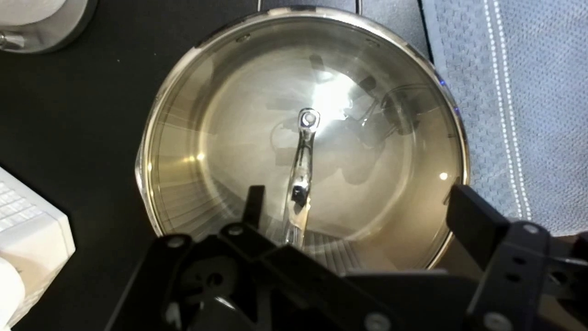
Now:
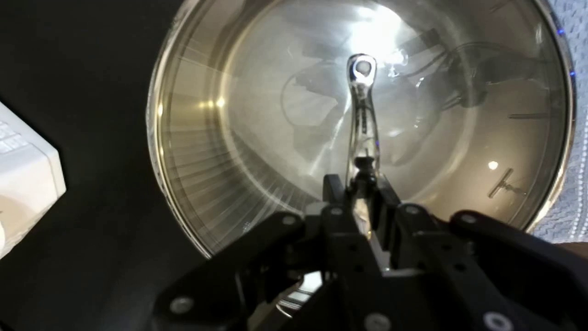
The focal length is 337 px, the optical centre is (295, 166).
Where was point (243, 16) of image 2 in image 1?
[209, 87]
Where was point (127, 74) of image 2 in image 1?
[121, 144]
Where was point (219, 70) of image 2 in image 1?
[197, 130]
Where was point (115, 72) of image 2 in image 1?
[111, 144]
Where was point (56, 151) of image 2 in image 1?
[65, 216]
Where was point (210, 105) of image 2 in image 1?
[192, 161]
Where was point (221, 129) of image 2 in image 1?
[204, 180]
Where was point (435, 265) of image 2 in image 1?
on the gripper
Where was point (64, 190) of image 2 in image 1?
[74, 249]
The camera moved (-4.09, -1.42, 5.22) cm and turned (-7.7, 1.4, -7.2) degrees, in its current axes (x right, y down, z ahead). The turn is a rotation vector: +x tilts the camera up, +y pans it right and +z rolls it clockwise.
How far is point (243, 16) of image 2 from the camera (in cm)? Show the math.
Same point in image 1: (209, 87)
Lens distortion: small
Corrected for the turn = (209, 87) rotated by (7.7, -1.4, 7.2) degrees = (210, 25)
Disparity in x = 210 − 243 = -33 px
Pixels from centre = 210 − 295 = -85 px
Depth = (focal length × move right − pixels from centre × move ahead) ÷ disparity = (337 × (-4.09) − (-85) × 5.22) ÷ (-33) = (-1378.33 − (-443.7)) ÷ (-33) = -934.63 ÷ (-33) = 28.3 cm
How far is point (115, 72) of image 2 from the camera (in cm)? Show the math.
Same point in image 1: (111, 144)
Lens distortion: small
Corrected for the turn = (111, 144) rotated by (7.7, -1.4, 7.2) degrees = (103, 73)
Disparity in x = 103 − 115 = -12 px
Pixels from centre = 103 − 295 = -192 px
Depth = (focal length × move right − pixels from centre × move ahead) ÷ disparity = (337 × (-4.09) − (-192) × 5.22) ÷ (-12) = (-1378.33 − (-1002.24)) ÷ (-12) = -376.09 ÷ (-12) = 31.3 cm
